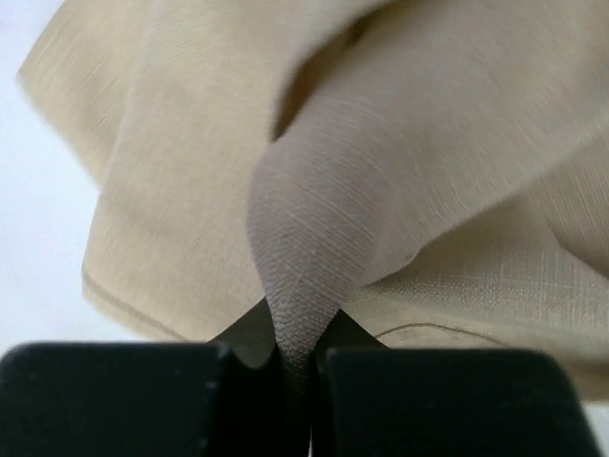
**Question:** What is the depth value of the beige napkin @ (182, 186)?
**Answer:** That's 176 millimetres.

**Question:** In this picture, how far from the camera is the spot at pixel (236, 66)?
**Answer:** Roughly 149 millimetres.

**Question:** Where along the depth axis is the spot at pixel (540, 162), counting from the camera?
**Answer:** 123 millimetres, roughly.

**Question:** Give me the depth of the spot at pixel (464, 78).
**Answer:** 118 millimetres, roughly.

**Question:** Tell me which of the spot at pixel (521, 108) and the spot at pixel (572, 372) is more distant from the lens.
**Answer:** I think the spot at pixel (521, 108).

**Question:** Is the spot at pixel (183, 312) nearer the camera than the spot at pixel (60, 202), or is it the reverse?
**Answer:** The spot at pixel (183, 312), by the look of it.

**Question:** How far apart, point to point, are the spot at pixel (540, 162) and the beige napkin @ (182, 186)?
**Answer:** Roughly 140 millimetres in a straight line.

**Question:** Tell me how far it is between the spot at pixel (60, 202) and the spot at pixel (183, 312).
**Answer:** roughly 111 millimetres

